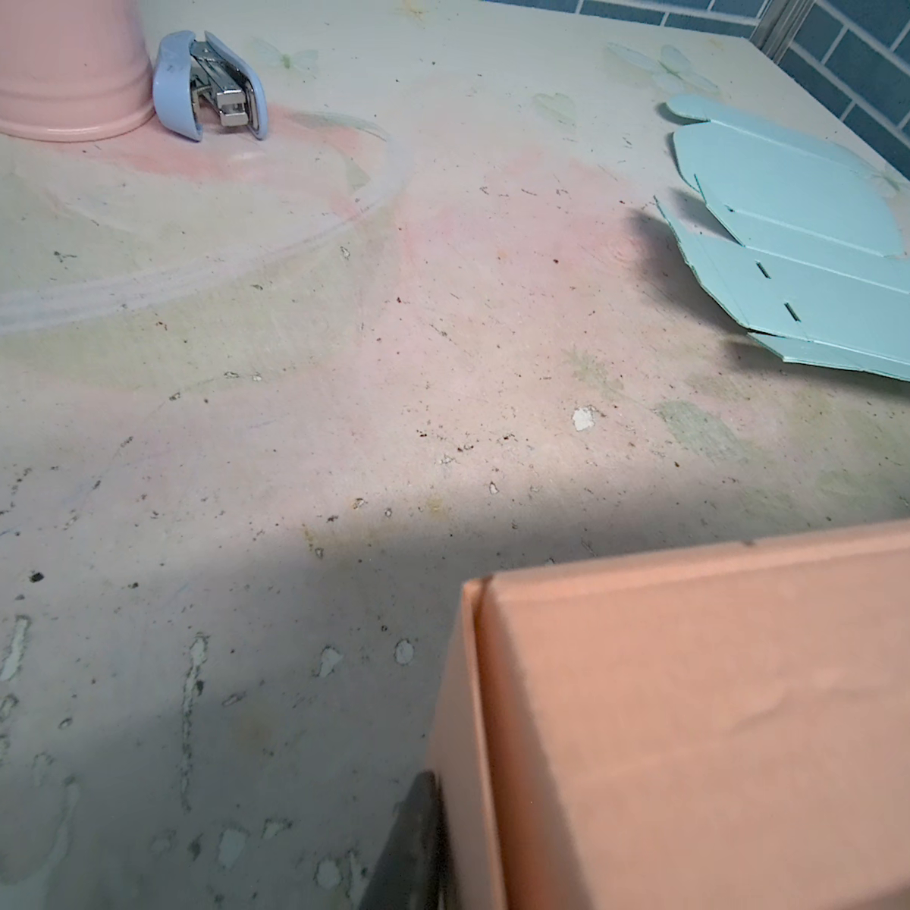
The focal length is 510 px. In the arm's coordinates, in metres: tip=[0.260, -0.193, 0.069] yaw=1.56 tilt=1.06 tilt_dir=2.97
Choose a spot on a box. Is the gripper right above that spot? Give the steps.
Box: at (786, 722)
Where the gripper would land: (410, 813)
Gap right in the picture ~ 0.030 m
Gap up in the picture ~ 0.004 m
Picture right, in the arm's axes = (cos(yaw), sin(yaw)) = (cos(1.56), sin(1.56)) = (0.011, 1.000)
Picture up, in the arm's axes = (-sin(yaw), cos(yaw)) = (-1.000, 0.011)
Move = gap right * picture right + gap up * picture up = 0.030 * (0.011, 1.000) + 0.004 * (-1.000, 0.011) = (-0.004, 0.030) m
Target = tip + move = (0.260, -0.193) + (-0.004, 0.030) = (0.256, -0.163) m
Length of the move = sqrt((-0.004)**2 + 0.030**2) = 0.030 m
Lined up (within 0.02 m)? 0.030 >= 0.02, so no
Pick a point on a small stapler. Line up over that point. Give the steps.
Small stapler: at (200, 70)
Where the gripper would land: (410, 813)
Gap right in the picture ~ -0.127 m
Gap up in the picture ~ 0.298 m
Picture right, in the arm's axes = (cos(yaw), sin(yaw)) = (cos(1.56), sin(1.56)) = (0.011, 1.000)
Picture up, in the arm's axes = (-sin(yaw), cos(yaw)) = (-1.000, 0.011)
Move = gap right * picture right + gap up * picture up = -0.127 * (0.011, 1.000) + 0.298 * (-1.000, 0.011) = (-0.299, -0.124) m
Target = tip + move = (0.260, -0.193) + (-0.299, -0.124) = (-0.039, -0.317) m
Length of the move = sqrt((-0.299)**2 + (-0.124)**2) = 0.324 m
Lined up before moving (within 0.02 m)? 0.324 >= 0.02, so no
